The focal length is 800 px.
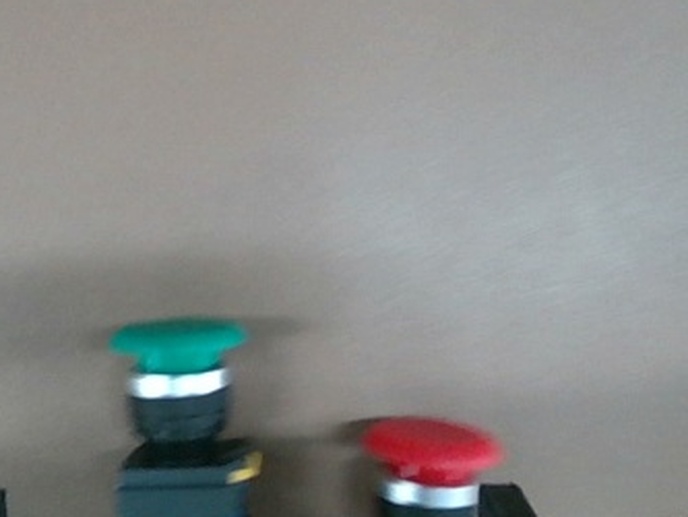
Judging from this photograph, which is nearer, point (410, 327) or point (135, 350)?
point (135, 350)

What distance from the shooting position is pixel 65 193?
248 millimetres

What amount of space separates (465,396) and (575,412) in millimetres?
34

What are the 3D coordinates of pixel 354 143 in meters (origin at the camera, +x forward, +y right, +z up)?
(0.252, 0.003, 0.036)

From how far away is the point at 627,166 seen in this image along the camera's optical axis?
0.836 feet

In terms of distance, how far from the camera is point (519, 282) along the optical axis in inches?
9.96

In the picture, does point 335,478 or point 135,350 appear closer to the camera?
point 135,350

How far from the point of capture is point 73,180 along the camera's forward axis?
24.9cm

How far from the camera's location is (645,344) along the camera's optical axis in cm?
25.4

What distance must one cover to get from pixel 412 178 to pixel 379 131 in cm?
1.8

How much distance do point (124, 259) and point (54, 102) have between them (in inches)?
2.19

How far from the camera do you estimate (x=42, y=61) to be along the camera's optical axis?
0.249 meters

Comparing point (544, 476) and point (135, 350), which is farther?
point (544, 476)

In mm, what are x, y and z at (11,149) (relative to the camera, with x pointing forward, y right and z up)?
(248, -107, 35)

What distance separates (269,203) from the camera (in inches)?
9.87

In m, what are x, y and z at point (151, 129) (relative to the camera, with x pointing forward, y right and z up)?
(0.250, -0.061, 0.041)

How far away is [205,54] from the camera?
251 mm

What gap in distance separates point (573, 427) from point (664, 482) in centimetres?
3.2

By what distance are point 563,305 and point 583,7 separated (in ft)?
0.311

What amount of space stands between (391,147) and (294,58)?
1.65 inches

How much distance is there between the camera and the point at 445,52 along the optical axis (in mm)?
253
